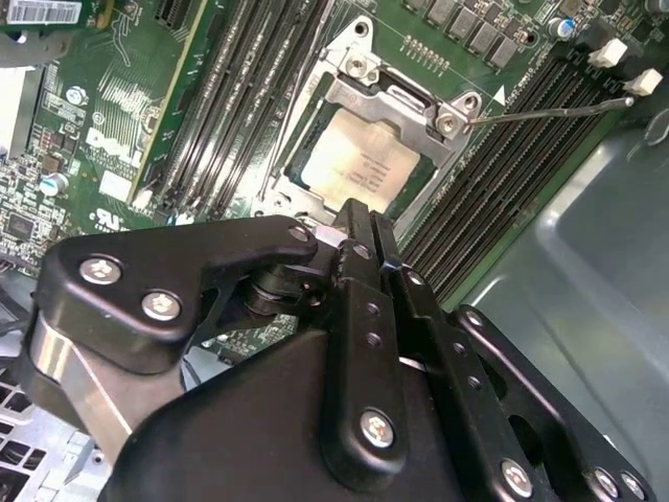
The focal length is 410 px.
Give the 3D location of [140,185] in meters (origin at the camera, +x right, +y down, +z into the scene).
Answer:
(-0.079, -0.026, 0.169)

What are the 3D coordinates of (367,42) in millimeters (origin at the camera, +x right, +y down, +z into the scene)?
(14, -85, 169)

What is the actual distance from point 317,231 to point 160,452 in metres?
0.089

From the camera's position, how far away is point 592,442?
8.9cm

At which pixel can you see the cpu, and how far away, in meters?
[361,167], 0.187 meters

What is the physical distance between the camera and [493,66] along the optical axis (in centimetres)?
17.4

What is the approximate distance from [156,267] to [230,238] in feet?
0.076

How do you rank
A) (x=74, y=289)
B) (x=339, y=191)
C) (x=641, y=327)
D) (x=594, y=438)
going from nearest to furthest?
(x=74, y=289)
(x=594, y=438)
(x=641, y=327)
(x=339, y=191)

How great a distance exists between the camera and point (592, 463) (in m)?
0.082

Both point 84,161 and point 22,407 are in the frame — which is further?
point 22,407

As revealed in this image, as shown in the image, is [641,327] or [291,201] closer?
[641,327]

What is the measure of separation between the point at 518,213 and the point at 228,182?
14.4 centimetres

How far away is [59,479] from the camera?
0.697ft

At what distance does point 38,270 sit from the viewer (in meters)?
0.222

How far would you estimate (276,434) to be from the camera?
0.062 metres

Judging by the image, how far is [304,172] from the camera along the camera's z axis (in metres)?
0.188

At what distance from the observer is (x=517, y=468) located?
0.068 meters

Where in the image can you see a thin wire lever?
(548,110)

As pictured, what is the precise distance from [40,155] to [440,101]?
0.605 ft
